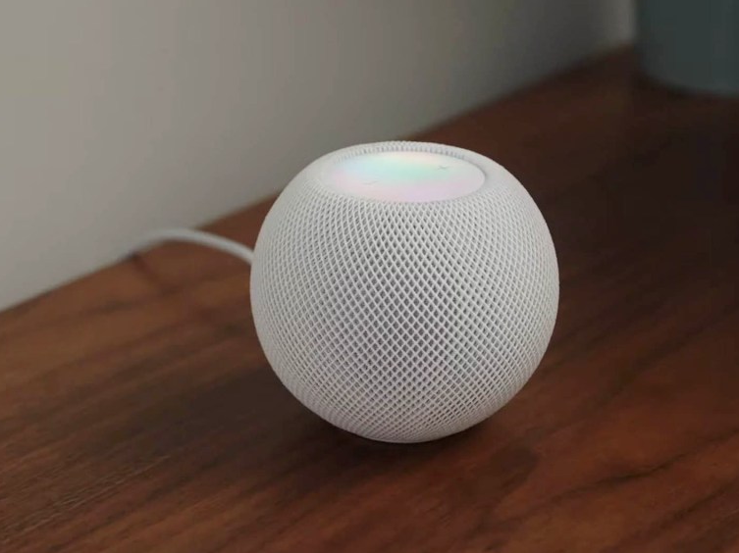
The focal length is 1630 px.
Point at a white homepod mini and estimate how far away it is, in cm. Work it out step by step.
Pixel: (401, 289)
Opposite edges: (151, 239), (554, 307)
Span in the image = √((554 - 151)² + (307 - 239)²) = 409 px
True span ≈ 12.7 cm
Distance = focal length · true span / span in the image = 1630 · 12.7 / 409 = 50.6 cm
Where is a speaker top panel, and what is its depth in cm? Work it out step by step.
Pixel: (403, 175)
Opposite edges: (321, 175), (486, 177)
Span in the image = √((486 - 321)² + (177 - 175)²) = 165 px
True span ≈ 5.3 cm
Distance = focal length · true span / span in the image = 1630 · 5.3 / 165 = 52.4 cm
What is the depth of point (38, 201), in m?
0.63
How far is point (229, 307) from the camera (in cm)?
63.3
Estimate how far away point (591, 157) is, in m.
0.75
